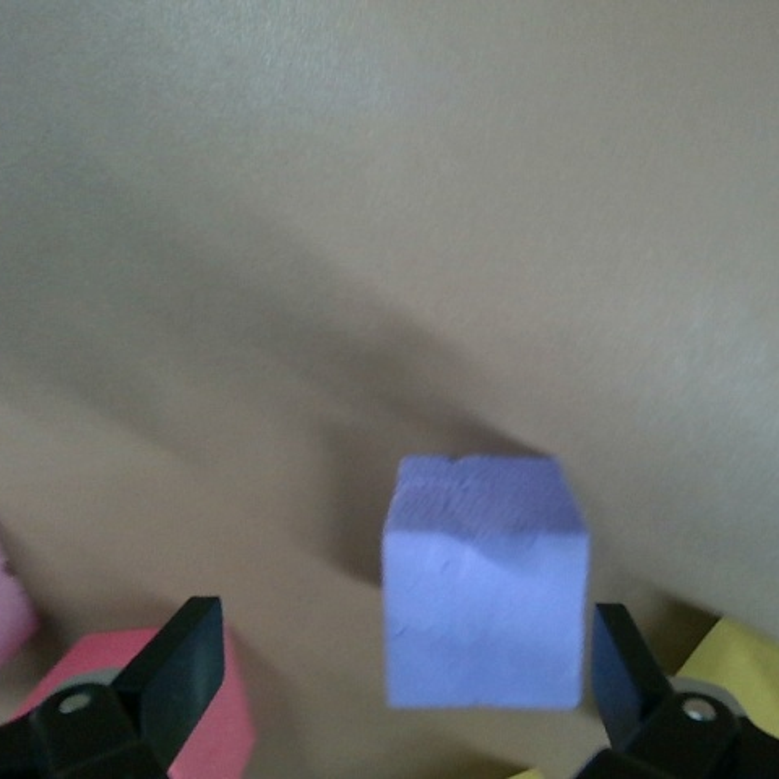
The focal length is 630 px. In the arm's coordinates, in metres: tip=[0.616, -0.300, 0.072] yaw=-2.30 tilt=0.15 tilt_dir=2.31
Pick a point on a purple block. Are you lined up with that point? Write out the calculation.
Purple block: pixel (484, 544)
Going straight down, the gripper lands at: (412, 607)
Error right in the picture: about 0.020 m
Error up in the picture: about 0.019 m
Picture right, in the arm's axes = (cos(yaw), sin(yaw)) = (cos(-2.30), sin(-2.30)) = (-0.666, -0.746)
Picture up, in the arm's axes = (-sin(yaw), cos(yaw)) = (0.746, -0.666)
Move = error right * picture right + error up * picture up = 0.020 * (-0.666, -0.746) + 0.019 * (0.746, -0.666) = (0.001, -0.028) m
Target = tip + move = (0.616, -0.300) + (0.001, -0.028) = (0.617, -0.328) m
Distance to move = sqrt(0.001^2 + (-0.028)^2) = 0.028 m
Lined up (within 0.02 m)? 0.028 >= 0.02, so no
